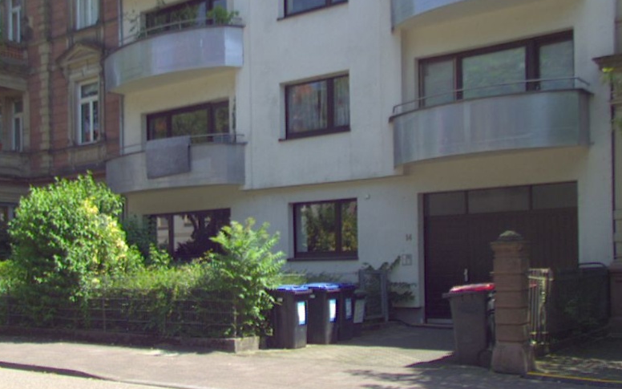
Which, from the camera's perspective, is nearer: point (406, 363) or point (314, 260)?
point (406, 363)

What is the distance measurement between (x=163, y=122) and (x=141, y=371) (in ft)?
37.2

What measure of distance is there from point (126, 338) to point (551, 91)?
31.6 ft

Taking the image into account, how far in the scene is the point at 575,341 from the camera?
1367 centimetres

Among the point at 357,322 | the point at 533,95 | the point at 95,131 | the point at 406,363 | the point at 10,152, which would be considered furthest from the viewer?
the point at 10,152

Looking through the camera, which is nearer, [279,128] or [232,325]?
[232,325]

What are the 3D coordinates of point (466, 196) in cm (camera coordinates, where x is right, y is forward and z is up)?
(315, 1739, -6)

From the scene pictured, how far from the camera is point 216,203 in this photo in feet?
68.8

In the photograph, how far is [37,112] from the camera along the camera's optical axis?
25262 mm

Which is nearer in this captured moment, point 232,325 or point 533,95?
point 232,325

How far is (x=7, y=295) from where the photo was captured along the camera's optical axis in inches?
650

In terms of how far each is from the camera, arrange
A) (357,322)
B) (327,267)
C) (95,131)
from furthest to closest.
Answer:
(95,131), (327,267), (357,322)

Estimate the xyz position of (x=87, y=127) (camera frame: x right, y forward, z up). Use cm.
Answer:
(-688, 2421, 204)

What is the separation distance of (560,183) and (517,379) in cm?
678

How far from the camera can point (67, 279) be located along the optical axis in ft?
50.6

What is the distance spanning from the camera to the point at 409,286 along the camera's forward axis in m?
17.9

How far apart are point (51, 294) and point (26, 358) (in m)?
1.95

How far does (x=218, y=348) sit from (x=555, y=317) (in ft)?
17.4

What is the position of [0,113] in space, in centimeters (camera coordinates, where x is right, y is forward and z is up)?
(-1060, 2638, 274)

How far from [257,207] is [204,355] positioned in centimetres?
724

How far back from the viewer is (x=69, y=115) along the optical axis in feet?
80.4

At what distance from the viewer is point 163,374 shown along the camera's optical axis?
12102 mm

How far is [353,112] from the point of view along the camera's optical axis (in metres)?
18.7
